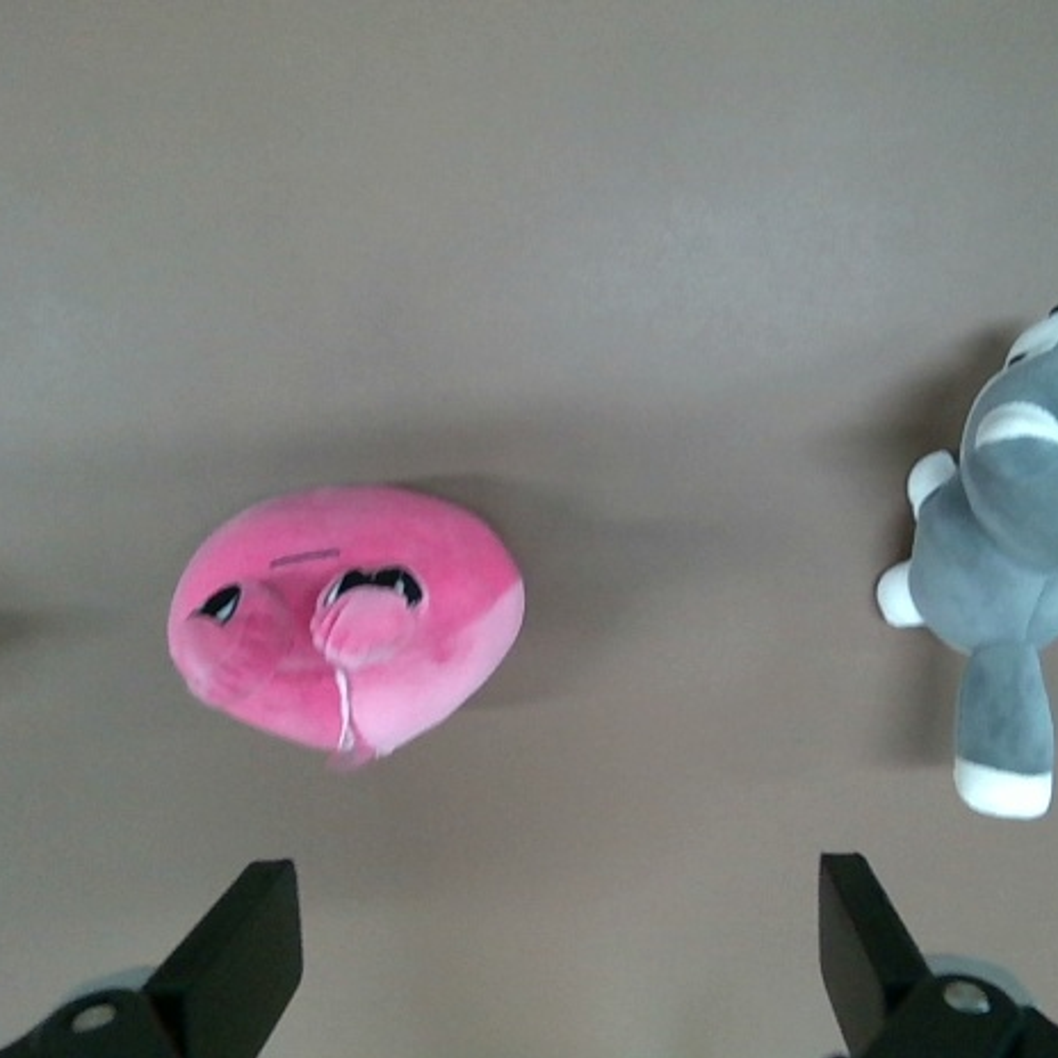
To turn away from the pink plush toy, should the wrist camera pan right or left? Right
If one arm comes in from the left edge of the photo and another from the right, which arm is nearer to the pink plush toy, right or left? Left
